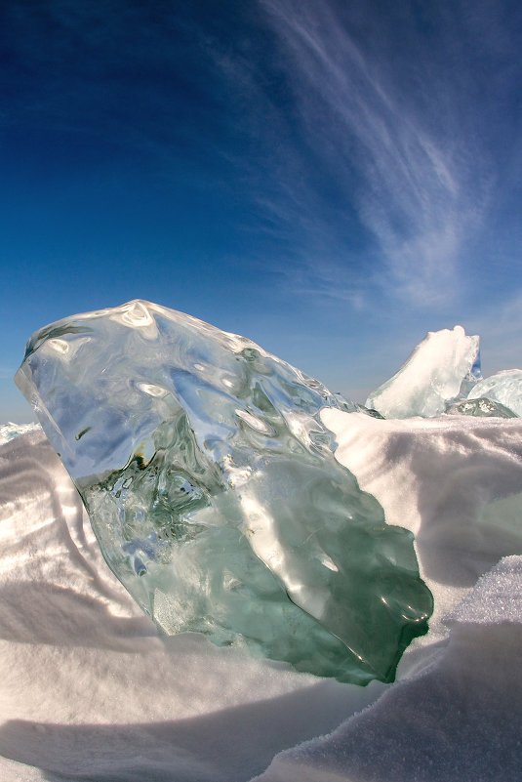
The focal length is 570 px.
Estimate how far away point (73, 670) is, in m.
0.841
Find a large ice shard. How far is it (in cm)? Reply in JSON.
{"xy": [223, 491], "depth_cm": 79.8}
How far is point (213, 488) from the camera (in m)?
0.803
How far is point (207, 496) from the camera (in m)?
0.803
